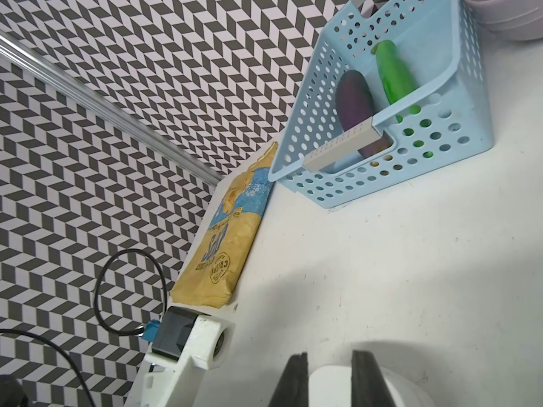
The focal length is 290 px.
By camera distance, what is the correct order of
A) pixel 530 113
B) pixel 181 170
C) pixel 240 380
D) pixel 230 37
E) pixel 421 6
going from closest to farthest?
pixel 530 113, pixel 240 380, pixel 421 6, pixel 230 37, pixel 181 170

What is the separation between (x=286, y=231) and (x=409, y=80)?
0.228 meters

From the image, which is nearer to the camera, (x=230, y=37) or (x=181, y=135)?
(x=230, y=37)

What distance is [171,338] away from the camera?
224 mm

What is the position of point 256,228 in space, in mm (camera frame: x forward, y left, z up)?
(469, 19, -38)

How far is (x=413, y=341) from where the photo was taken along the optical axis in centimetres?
18.0

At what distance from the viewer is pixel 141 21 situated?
550 millimetres

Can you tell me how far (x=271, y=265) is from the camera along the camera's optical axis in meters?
0.374

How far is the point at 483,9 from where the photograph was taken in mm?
192

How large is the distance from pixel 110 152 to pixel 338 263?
0.651 m

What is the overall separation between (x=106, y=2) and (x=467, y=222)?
0.648m

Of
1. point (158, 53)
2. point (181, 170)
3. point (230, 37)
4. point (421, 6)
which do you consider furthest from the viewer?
point (181, 170)

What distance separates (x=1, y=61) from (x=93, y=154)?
0.215 meters

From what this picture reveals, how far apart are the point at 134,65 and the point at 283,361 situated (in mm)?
621

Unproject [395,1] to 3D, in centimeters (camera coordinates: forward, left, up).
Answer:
(36.1, -16.8, 25.5)

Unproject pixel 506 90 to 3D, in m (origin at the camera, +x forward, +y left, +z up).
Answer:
(0.206, -0.191, 0.087)

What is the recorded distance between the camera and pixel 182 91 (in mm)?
662

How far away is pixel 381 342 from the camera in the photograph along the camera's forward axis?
0.198 meters

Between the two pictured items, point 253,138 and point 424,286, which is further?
point 253,138

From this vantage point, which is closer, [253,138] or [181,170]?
[253,138]

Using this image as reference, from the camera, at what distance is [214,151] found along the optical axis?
787mm

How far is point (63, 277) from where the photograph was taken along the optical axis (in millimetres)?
607

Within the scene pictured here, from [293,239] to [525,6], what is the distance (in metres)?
0.294
